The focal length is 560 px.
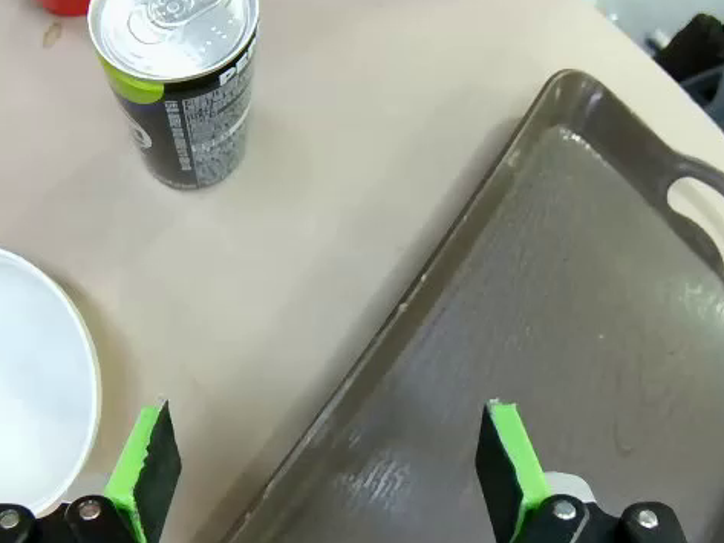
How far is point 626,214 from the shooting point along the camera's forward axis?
293 mm

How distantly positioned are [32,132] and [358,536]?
25.2 centimetres

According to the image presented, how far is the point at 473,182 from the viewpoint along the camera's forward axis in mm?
277

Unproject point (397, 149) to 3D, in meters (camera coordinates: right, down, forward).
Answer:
(0.018, -0.061, 0.271)

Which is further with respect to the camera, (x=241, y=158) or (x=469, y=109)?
(x=469, y=109)

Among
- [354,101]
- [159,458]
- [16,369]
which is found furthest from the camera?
[354,101]

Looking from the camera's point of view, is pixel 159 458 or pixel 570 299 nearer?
pixel 159 458

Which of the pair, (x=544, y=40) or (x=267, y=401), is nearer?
(x=267, y=401)

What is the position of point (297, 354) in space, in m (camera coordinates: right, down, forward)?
(-0.029, 0.037, 0.247)

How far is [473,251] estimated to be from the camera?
269 millimetres

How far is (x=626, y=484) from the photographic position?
0.269 meters

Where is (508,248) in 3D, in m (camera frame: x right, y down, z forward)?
(0.074, -0.011, 0.274)

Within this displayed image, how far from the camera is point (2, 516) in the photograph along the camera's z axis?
0.081 m

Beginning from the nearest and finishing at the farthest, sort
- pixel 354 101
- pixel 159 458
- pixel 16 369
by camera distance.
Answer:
pixel 159 458, pixel 16 369, pixel 354 101

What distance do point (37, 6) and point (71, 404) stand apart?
0.692 feet

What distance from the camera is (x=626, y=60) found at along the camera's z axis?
0.312m

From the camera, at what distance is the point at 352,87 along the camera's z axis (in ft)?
0.890

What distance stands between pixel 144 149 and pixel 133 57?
0.222 ft

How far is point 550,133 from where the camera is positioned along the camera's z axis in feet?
0.954

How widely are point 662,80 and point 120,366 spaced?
1.188 feet

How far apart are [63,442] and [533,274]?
0.241 m

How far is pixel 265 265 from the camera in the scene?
9.85 inches

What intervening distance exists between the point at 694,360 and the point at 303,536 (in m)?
0.241
